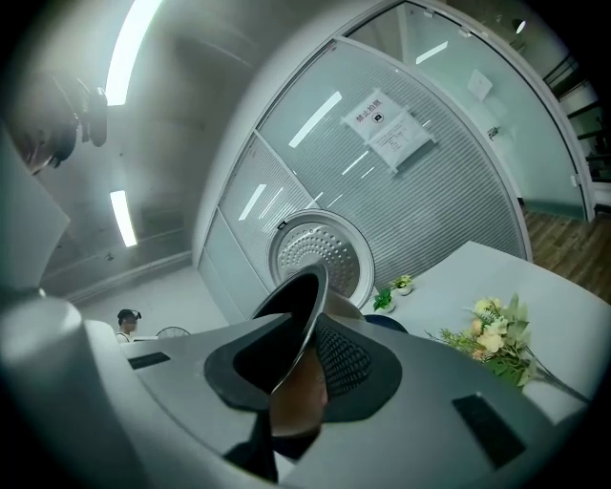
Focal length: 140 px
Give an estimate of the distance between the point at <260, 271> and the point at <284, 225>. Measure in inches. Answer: 54.5 in
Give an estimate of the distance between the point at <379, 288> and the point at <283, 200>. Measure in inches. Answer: 40.1 in
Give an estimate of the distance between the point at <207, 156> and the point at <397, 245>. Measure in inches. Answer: 94.6 in
